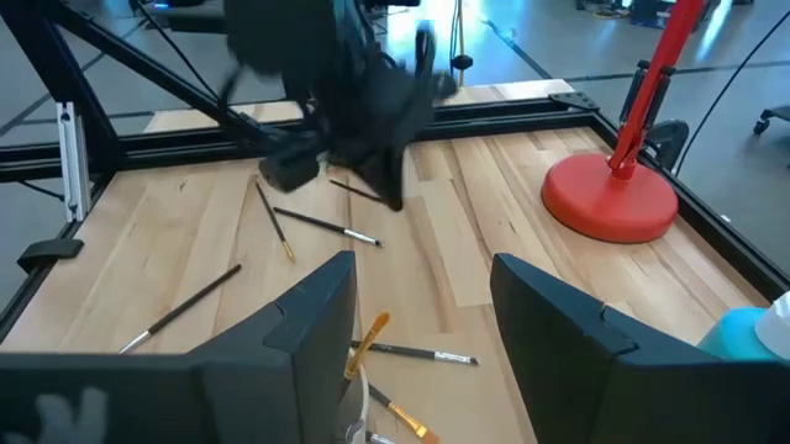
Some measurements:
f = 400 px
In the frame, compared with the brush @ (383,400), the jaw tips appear higher.
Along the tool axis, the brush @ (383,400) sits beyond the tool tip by 14.9 cm.
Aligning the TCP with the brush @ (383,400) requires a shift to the left.
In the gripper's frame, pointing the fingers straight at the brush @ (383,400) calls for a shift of 1.7 cm to the left and 18.4 cm down.
